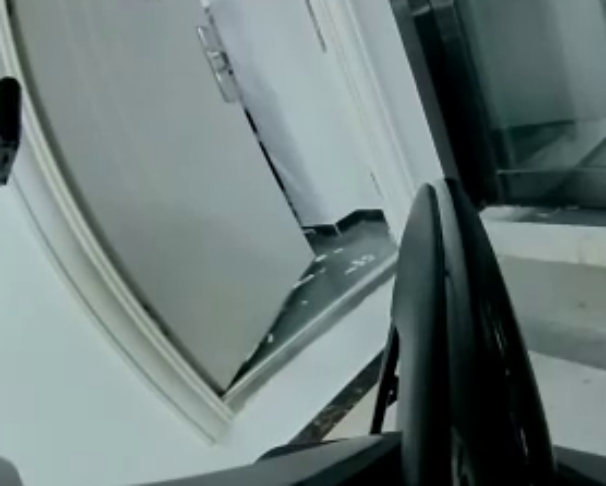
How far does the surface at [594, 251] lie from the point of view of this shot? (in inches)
About 31.0 in from the camera.
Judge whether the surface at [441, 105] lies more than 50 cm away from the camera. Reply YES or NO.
YES
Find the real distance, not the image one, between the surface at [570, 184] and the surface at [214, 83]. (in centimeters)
roughly 139.4 cm
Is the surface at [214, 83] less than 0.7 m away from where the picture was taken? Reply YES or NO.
NO
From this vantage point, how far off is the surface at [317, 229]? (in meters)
Around 2.054 m.
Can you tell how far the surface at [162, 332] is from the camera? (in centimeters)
Somewhere near 90.8 cm.
